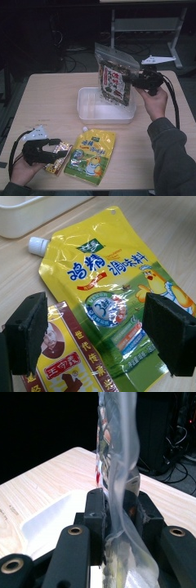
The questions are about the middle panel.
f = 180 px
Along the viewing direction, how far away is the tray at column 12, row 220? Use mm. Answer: 190 mm
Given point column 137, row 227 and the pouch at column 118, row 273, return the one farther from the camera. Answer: Point column 137, row 227
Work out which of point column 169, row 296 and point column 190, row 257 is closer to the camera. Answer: Point column 169, row 296
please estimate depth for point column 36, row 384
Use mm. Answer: 121 mm
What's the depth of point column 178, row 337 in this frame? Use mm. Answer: 75 mm
